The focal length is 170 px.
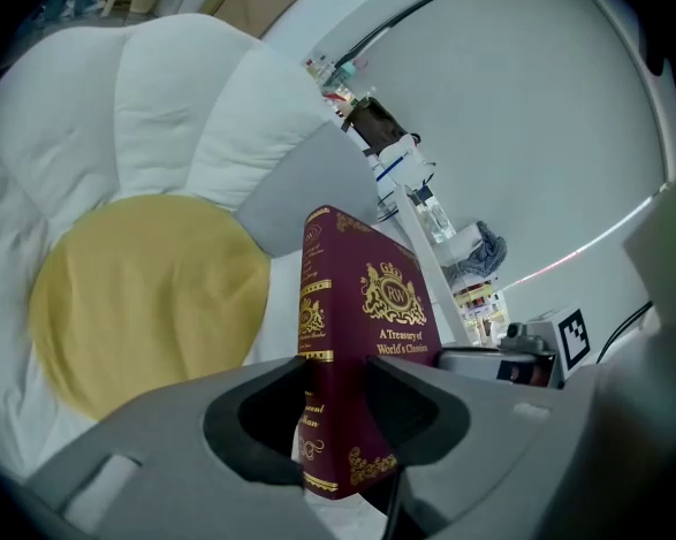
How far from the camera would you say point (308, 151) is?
1.067 feet

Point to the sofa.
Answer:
[135, 290]

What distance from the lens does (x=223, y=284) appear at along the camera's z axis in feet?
0.786

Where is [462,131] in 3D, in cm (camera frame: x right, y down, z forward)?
(66.5, -75.4, 66.6)

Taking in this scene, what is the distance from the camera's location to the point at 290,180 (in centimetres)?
32.5

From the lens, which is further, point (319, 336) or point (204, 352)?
point (204, 352)

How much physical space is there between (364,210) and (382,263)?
26.9cm

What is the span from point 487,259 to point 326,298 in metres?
1.080

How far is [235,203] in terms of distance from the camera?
0.321 meters

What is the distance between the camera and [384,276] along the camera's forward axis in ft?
0.446

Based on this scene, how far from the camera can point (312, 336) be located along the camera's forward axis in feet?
0.327

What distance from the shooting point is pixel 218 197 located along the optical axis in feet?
0.975

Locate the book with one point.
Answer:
(361,325)

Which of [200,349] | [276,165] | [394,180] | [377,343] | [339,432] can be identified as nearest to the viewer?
[339,432]

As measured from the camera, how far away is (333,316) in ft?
0.331

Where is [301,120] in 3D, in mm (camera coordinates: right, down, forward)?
(-79, -316, 297)

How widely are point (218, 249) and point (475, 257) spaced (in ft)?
3.709

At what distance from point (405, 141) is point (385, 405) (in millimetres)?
927

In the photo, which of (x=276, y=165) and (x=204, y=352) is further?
(x=276, y=165)
